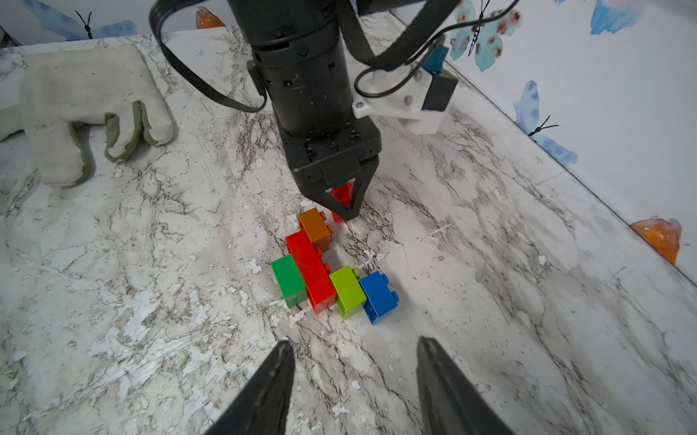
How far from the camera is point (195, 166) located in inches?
11.47

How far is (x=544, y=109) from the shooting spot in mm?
381

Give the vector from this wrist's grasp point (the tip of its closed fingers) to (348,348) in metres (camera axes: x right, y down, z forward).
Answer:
(-0.002, 0.054, 0.111)

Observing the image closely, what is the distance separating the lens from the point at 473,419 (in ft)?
0.20

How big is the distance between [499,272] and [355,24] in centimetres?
25.0

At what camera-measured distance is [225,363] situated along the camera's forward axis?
193 mm

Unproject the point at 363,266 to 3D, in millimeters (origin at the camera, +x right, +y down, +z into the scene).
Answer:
(13, 47, 245)

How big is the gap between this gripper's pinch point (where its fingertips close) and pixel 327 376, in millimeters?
122

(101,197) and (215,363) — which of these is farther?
(101,197)

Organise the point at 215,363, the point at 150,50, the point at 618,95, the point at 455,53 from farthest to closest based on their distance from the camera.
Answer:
the point at 455,53, the point at 150,50, the point at 618,95, the point at 215,363

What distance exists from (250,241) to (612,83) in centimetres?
47.5

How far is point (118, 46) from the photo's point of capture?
1.278 ft

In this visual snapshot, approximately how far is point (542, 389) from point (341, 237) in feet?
0.70

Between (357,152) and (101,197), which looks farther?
(101,197)

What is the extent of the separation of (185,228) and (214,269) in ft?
0.19

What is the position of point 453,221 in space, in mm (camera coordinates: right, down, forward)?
(120, 6, 285)

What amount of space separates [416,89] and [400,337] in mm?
187

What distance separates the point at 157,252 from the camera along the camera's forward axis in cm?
23.4

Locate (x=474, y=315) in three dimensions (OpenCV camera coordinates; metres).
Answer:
(0.117, 0.087, 0.230)

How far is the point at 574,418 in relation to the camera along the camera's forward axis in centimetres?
19.5

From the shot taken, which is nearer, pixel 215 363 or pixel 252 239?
pixel 215 363

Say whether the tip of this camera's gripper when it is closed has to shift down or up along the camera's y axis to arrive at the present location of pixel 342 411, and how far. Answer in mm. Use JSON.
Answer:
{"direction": "down", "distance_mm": 87}

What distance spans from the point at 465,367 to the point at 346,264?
0.13 m

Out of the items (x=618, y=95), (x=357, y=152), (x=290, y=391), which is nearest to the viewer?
(x=290, y=391)

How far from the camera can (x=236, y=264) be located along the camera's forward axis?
0.23m

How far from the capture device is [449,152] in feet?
1.14

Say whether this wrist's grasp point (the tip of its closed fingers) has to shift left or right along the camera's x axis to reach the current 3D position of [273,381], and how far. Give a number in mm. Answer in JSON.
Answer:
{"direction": "left", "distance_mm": 24}
